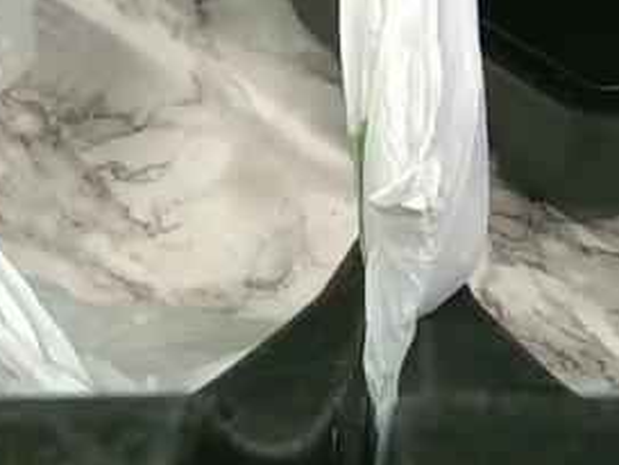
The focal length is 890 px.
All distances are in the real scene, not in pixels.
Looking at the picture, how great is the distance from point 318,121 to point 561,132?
144 mm

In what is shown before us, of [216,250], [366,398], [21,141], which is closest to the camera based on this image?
[366,398]

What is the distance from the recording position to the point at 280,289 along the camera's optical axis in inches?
14.05

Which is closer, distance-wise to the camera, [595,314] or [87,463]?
[87,463]

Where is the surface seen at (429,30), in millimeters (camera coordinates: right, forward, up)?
(15, 107, 25)

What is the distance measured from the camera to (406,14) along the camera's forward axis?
0.106 meters

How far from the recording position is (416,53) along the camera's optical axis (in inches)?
4.15

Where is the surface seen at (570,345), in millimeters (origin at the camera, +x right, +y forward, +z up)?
(96, 325, -42)

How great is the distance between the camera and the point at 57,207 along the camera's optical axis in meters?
0.393

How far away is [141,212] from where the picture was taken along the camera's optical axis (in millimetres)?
385

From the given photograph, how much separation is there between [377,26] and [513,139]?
0.212 m

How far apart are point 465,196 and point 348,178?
0.887 feet

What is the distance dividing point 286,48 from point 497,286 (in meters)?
0.155

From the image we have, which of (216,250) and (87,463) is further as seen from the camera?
(216,250)

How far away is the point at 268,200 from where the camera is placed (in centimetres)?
37.8

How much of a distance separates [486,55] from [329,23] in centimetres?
11.3

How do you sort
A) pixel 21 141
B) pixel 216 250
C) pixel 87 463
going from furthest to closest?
pixel 21 141 > pixel 216 250 > pixel 87 463

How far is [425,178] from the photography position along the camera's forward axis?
0.102 meters

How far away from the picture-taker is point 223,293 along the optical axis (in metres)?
0.360

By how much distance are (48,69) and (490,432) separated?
0.428m

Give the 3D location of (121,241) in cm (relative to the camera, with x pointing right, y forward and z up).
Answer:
(-7.5, 38.0, -0.3)

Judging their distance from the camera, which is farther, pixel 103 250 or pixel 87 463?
pixel 103 250

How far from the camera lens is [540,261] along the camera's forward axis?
34.3cm
